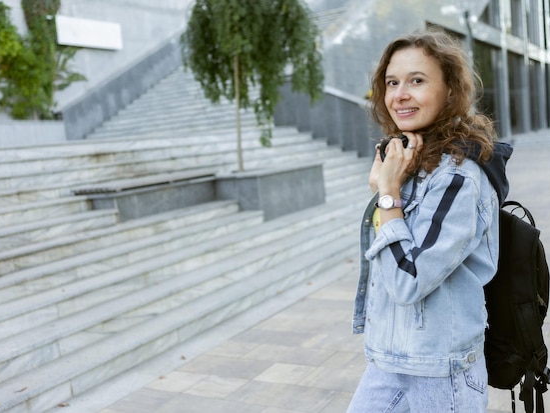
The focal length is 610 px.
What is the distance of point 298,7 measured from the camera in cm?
810

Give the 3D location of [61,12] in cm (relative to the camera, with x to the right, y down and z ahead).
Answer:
(-474, -430, 1358)

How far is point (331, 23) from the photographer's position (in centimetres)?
1620

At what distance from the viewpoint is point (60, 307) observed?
187 inches

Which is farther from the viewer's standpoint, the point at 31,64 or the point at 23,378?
the point at 31,64

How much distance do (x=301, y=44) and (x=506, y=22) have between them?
27150mm

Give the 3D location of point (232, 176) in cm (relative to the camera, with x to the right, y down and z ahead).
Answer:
(-56, -39, 806)

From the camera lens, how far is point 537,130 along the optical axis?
38.2m

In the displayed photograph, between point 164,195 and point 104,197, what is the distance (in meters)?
0.83

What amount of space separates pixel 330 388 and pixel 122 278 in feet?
7.49

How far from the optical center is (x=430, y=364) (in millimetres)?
1603

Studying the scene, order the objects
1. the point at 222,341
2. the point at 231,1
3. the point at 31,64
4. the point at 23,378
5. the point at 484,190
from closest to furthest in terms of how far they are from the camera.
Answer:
1. the point at 484,190
2. the point at 23,378
3. the point at 222,341
4. the point at 231,1
5. the point at 31,64

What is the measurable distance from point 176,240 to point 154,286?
0.95 m

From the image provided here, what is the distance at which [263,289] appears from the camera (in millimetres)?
5995

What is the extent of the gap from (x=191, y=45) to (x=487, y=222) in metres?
7.44

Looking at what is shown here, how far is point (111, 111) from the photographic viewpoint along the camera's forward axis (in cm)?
1466

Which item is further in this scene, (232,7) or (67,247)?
(232,7)

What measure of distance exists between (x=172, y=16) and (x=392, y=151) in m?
16.4

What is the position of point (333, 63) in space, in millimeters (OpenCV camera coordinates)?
(1494, -3623, 15584)

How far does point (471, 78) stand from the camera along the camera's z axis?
65.6 inches

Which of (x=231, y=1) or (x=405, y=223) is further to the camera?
(x=231, y=1)

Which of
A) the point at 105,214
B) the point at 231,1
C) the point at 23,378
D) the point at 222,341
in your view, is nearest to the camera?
the point at 23,378

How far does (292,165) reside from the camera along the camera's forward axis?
29.4 ft
